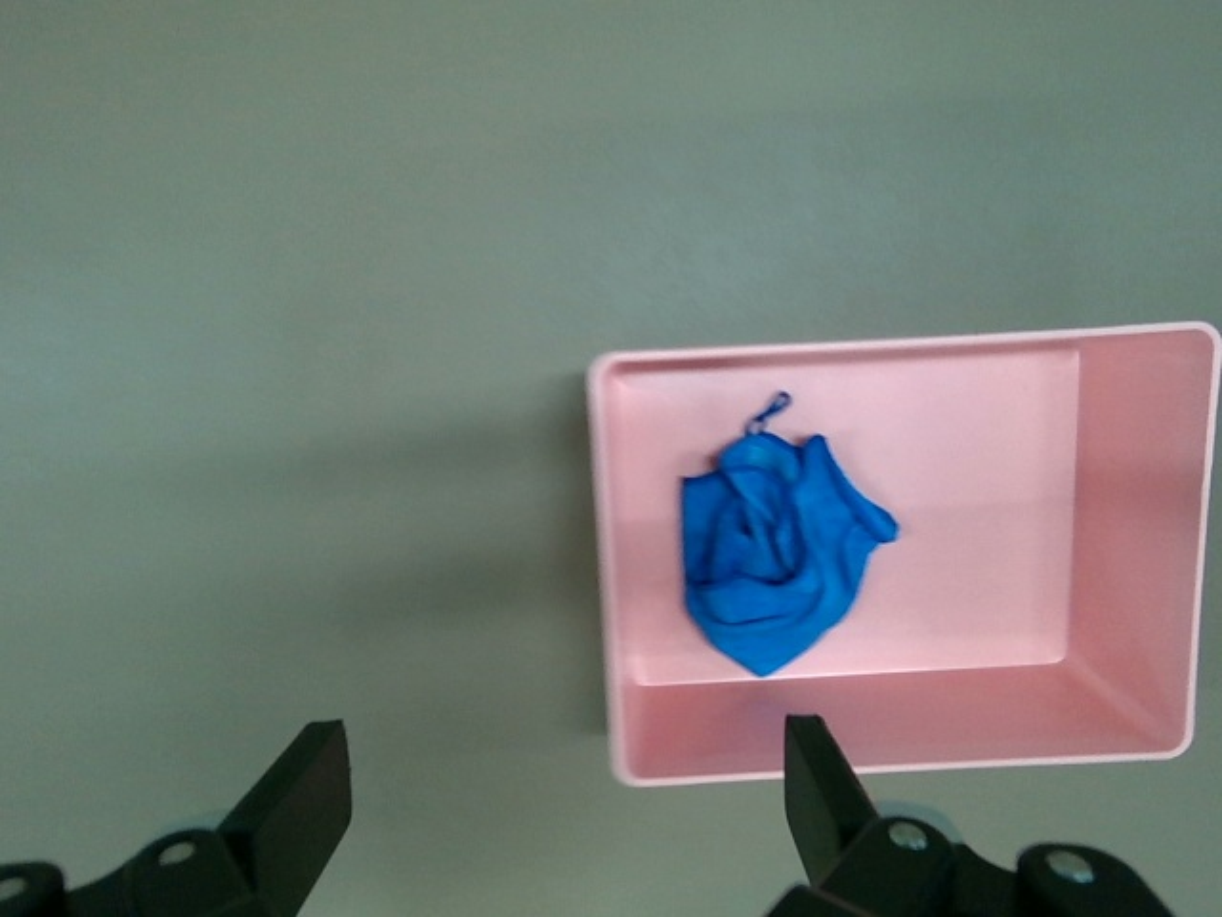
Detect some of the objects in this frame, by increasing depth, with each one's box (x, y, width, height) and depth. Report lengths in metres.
- blue cloth: [682, 395, 215, 281], 0.457 m
- pink plastic bin: [588, 323, 632, 462], 0.493 m

